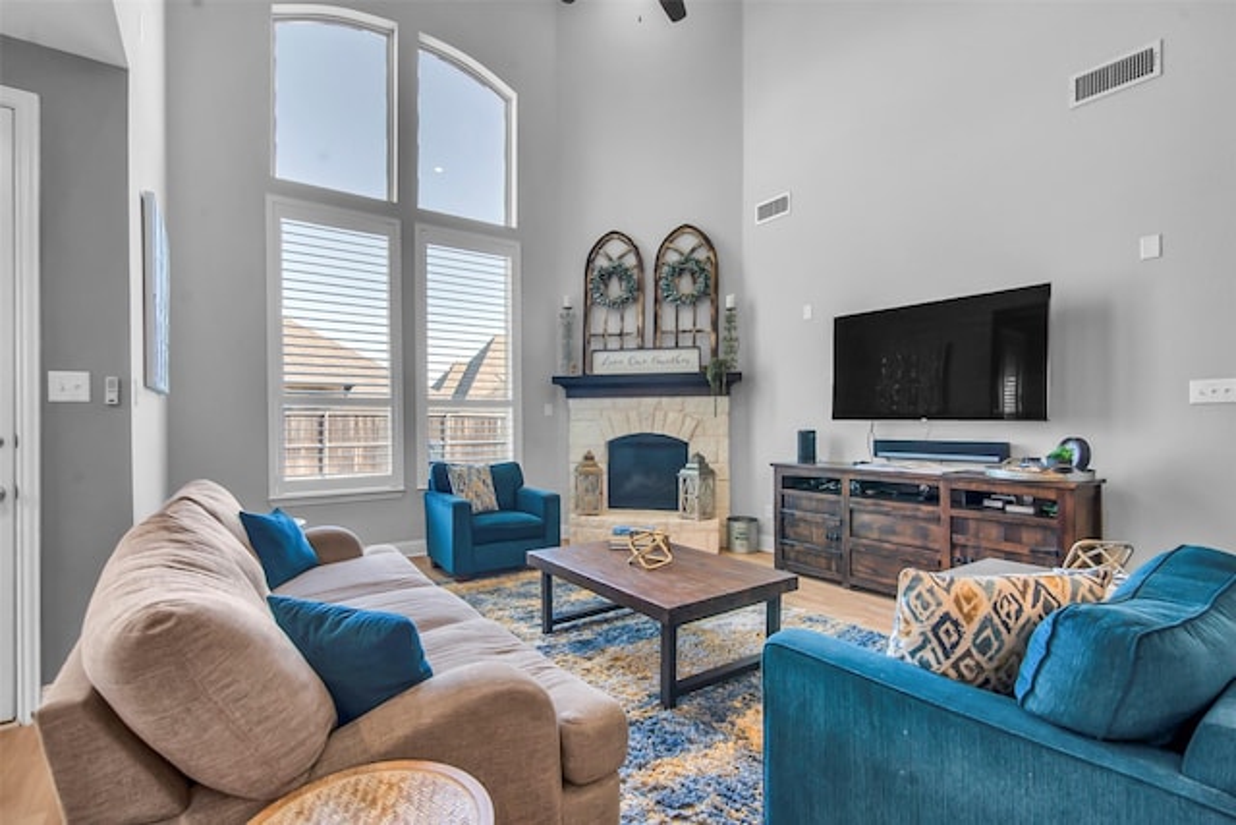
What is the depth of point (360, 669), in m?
1.254
